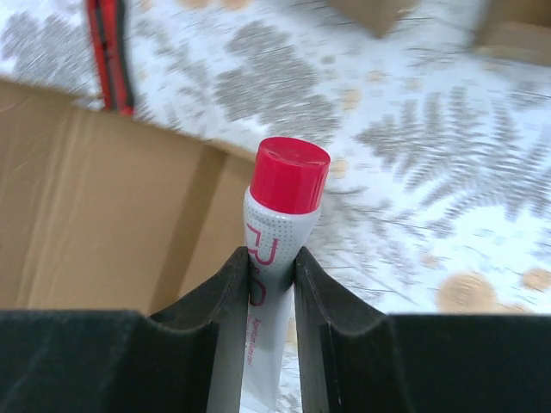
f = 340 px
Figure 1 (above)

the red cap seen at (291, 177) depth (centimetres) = 11
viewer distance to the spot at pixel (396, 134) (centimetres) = 28
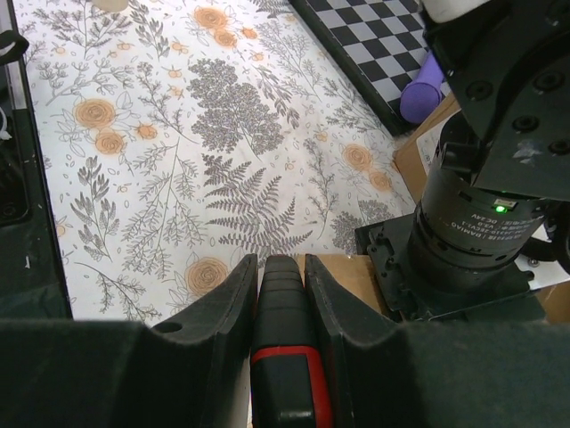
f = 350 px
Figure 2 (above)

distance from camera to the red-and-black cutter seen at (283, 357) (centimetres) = 8
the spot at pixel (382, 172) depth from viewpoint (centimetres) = 44
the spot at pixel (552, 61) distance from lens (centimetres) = 9
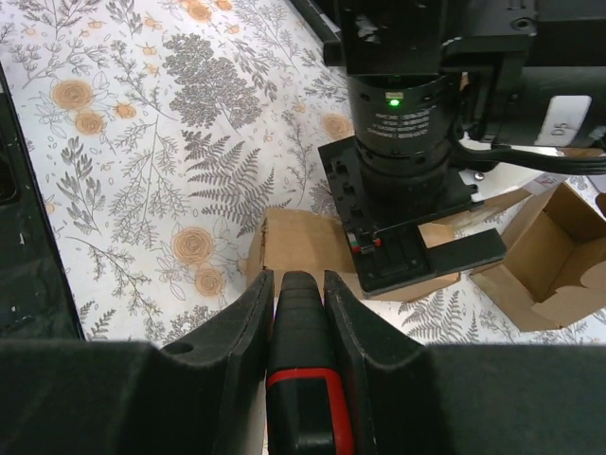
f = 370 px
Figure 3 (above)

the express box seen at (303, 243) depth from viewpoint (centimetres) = 30
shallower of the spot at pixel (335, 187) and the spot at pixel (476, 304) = spot at pixel (335, 187)
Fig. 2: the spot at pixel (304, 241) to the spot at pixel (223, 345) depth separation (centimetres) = 30
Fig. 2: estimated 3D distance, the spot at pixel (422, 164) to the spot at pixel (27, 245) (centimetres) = 41
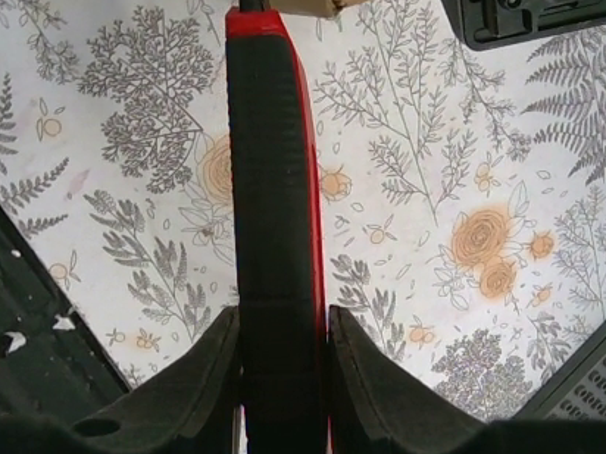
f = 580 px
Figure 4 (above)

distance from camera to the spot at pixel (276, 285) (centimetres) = 12
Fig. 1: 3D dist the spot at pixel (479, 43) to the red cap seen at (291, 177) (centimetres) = 23
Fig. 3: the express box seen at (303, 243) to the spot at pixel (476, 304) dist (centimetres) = 26
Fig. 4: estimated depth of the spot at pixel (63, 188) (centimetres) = 27
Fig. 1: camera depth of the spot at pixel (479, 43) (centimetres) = 25
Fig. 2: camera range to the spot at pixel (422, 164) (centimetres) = 41
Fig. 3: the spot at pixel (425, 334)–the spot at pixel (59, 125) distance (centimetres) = 45
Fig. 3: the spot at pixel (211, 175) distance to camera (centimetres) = 41
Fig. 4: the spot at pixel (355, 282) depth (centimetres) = 36
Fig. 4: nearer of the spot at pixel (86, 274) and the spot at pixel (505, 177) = spot at pixel (86, 274)
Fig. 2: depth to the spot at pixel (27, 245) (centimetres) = 30
